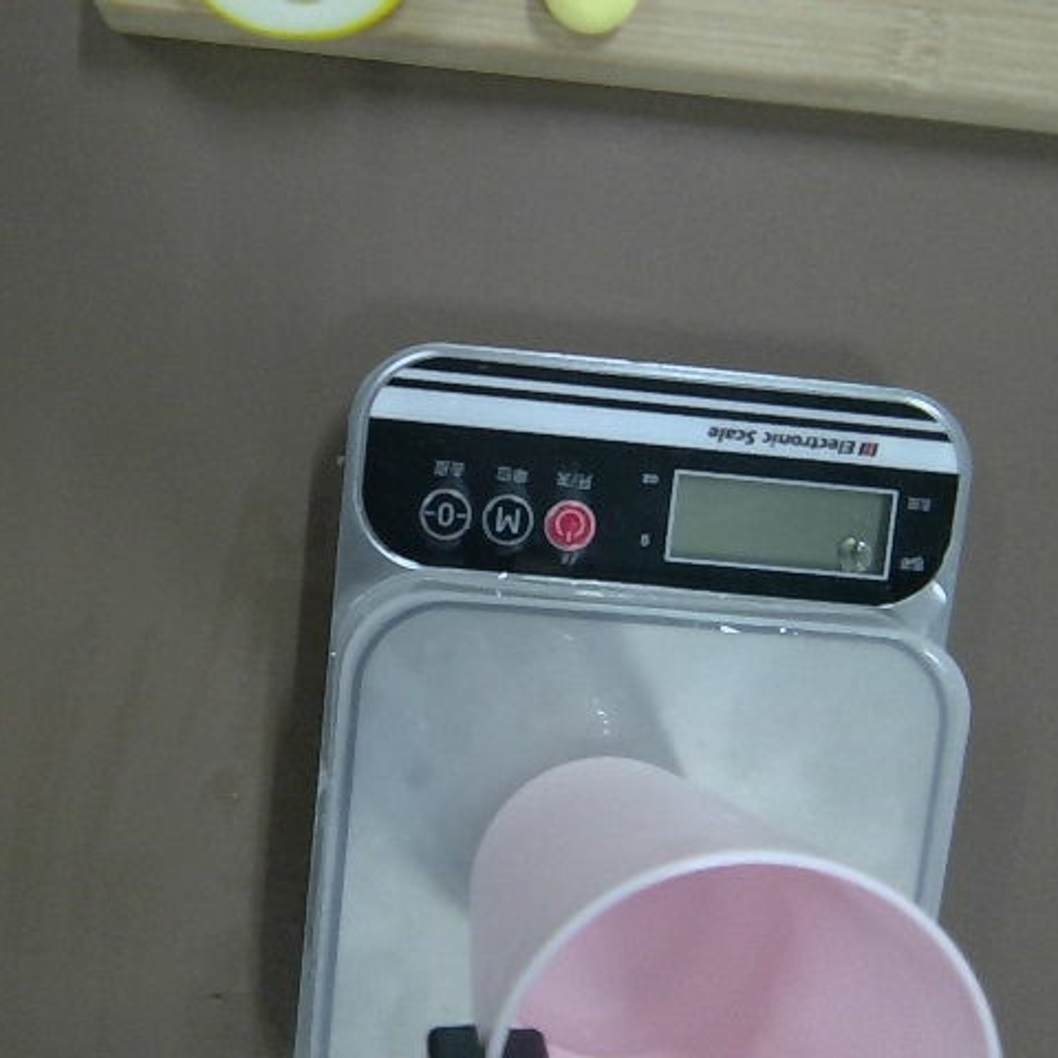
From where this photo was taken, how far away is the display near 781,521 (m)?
0.241
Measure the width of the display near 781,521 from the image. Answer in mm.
21
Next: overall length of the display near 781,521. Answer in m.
0.054
